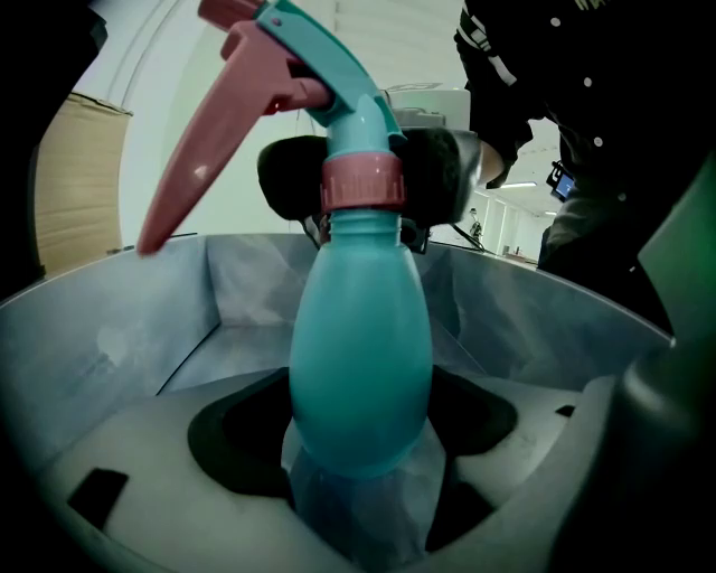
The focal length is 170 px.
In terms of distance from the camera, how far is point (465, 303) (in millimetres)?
201

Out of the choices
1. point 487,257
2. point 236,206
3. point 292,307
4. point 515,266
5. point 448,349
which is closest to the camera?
point 515,266

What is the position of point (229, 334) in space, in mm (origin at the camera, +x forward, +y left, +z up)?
(206, 188, -71)

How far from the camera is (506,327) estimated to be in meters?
0.139

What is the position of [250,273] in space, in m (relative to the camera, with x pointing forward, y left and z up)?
(0.207, 0.148, 0.016)

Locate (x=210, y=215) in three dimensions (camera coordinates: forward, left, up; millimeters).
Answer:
(575, 655, 309)

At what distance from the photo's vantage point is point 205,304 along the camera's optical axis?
0.186m

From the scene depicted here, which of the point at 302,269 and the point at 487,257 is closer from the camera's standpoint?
the point at 487,257

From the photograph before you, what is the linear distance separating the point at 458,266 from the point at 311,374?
22.8 centimetres

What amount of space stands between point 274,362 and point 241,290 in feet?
0.374

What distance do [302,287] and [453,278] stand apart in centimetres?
21.5

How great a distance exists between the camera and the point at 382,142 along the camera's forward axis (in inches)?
2.05

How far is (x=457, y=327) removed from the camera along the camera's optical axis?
216 mm

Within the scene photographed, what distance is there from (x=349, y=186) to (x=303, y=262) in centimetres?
17.2

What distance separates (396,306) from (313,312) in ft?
0.100

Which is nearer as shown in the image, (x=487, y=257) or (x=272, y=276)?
(x=487, y=257)

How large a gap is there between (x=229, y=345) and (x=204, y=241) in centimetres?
14.3

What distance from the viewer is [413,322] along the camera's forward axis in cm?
6.2

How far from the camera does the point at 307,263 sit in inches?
8.40

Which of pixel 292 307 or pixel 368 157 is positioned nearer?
pixel 368 157

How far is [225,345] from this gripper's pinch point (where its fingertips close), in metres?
0.200

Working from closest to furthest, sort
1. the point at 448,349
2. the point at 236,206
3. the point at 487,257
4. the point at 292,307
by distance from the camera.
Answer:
1. the point at 487,257
2. the point at 448,349
3. the point at 292,307
4. the point at 236,206

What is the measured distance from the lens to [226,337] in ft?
0.649

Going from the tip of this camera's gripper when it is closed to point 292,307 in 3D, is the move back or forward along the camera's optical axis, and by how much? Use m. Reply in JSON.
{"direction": "forward", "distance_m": 0.124}

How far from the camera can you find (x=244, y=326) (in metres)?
0.229

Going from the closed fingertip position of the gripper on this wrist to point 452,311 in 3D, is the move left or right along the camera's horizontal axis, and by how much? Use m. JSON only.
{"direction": "right", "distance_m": 0.128}

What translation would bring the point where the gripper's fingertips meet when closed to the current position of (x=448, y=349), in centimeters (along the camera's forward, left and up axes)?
(9.1, -10.9, -3.2)
